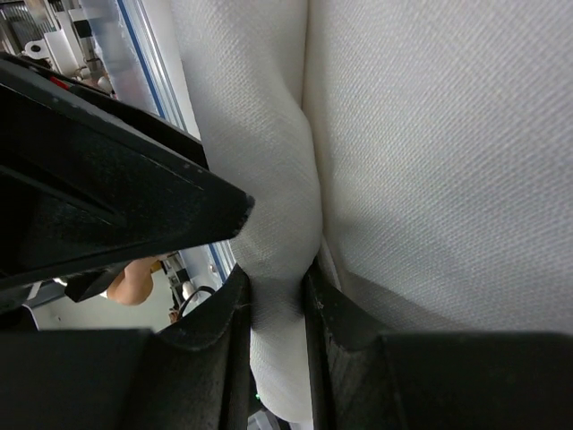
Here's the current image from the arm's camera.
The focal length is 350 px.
I need to know: is the point at (278, 321) over 20 cm from the camera? Answer yes or no. No.
I need to know: is the point at (77, 136) over 20 cm from the camera? Answer yes or no. No.
I need to know: is the point at (322, 202) over 5.8 cm from the camera? Answer yes or no. Yes.
